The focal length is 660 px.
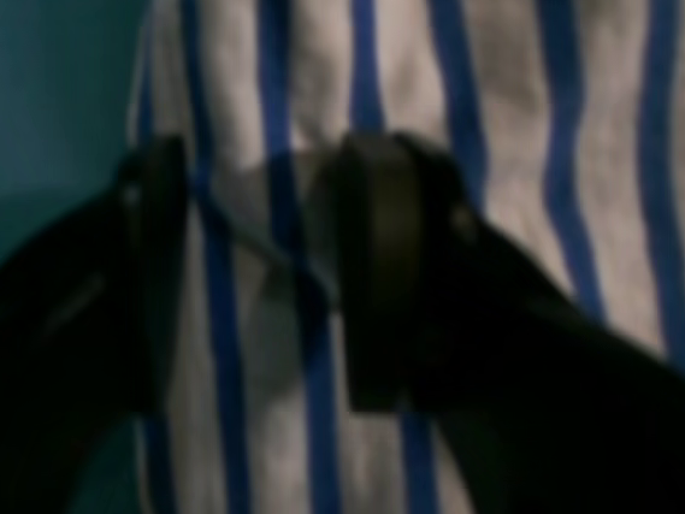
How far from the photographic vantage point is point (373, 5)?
4.33 inches

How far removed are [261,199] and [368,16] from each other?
36 mm

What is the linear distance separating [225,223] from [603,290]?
0.068m

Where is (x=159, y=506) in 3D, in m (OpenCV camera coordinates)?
(-0.037, 0.049, 0.129)

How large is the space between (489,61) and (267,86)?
0.132 feet

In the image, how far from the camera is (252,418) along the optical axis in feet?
0.396

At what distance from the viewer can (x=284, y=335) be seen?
120 mm

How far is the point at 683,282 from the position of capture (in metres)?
0.122

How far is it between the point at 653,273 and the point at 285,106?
0.235 ft

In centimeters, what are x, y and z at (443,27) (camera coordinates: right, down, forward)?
(1.7, -4.1, 11.6)

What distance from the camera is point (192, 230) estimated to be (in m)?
0.118

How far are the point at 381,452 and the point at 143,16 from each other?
0.096 meters

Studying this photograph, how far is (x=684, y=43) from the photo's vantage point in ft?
0.388

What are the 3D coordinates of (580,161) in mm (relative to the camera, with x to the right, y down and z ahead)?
(42, -17, 120)

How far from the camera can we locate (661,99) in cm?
12.0

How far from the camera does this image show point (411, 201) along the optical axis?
8.7 cm

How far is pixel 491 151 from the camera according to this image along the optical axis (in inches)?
4.65

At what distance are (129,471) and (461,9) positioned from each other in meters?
0.110
